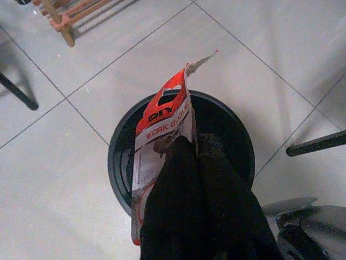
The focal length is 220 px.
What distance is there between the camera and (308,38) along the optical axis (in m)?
0.761

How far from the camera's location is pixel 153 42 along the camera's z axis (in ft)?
2.309

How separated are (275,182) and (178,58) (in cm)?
47.3

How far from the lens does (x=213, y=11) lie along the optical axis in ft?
2.462

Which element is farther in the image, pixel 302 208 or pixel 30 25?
pixel 30 25

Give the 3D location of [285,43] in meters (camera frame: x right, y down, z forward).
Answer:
(0.381, -0.297, 0.746)

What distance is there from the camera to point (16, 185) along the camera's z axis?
1.883ft

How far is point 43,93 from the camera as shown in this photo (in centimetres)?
63.5

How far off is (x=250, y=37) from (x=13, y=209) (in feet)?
2.832

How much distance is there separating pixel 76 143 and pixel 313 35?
86.6 cm

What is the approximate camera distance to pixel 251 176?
382mm

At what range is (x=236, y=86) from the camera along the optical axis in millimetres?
689

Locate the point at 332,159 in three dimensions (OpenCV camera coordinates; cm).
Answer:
(47.7, 8.7, 65.9)

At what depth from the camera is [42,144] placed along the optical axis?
0.602 metres

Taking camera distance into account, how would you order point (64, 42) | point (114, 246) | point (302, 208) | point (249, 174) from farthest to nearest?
point (64, 42), point (114, 246), point (249, 174), point (302, 208)

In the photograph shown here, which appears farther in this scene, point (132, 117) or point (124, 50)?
point (124, 50)

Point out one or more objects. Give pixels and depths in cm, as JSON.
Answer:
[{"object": "orange-and-white glove packet", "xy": [162, 135], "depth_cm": 13.6}]

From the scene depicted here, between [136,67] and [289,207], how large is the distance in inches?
21.68
